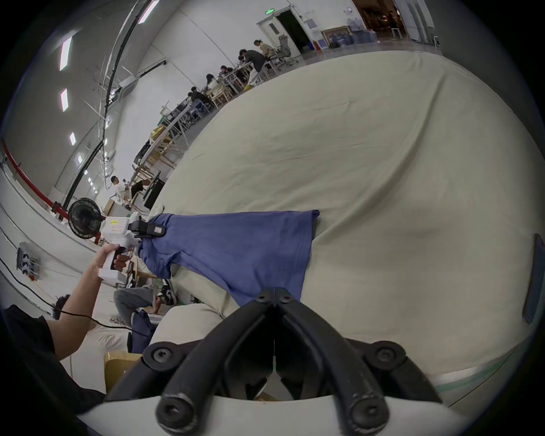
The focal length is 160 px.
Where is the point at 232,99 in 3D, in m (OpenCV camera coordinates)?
(-1.277, -3.812, 4.165)

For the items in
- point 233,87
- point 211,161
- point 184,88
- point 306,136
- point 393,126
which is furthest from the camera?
point 184,88

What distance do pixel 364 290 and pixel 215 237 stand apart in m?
0.295

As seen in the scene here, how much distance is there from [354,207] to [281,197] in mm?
146

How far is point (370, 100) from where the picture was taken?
322mm

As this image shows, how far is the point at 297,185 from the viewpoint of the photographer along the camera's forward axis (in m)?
0.317

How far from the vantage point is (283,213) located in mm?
292

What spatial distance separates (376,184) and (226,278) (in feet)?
1.008

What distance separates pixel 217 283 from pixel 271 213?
6.77 inches

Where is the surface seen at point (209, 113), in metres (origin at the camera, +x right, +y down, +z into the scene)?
(-2.440, -4.032, 5.061)

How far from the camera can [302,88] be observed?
571 mm

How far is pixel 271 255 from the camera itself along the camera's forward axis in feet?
0.860

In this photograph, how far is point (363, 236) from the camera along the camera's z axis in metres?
0.204

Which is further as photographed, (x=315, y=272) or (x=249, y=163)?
(x=249, y=163)

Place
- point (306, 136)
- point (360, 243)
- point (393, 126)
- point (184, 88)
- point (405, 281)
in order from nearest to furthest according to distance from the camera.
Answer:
point (405, 281) → point (360, 243) → point (393, 126) → point (306, 136) → point (184, 88)

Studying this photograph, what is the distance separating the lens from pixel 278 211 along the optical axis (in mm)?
303

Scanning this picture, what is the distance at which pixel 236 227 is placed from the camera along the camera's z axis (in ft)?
1.070

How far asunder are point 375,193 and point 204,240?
0.347 m

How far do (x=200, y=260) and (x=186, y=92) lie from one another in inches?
400.48

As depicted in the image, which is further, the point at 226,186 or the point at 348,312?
the point at 226,186

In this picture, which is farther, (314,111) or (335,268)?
(314,111)

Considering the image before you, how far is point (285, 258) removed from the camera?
0.248 metres

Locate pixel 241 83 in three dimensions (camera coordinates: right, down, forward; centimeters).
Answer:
(-100.4, -432.0, 392.8)
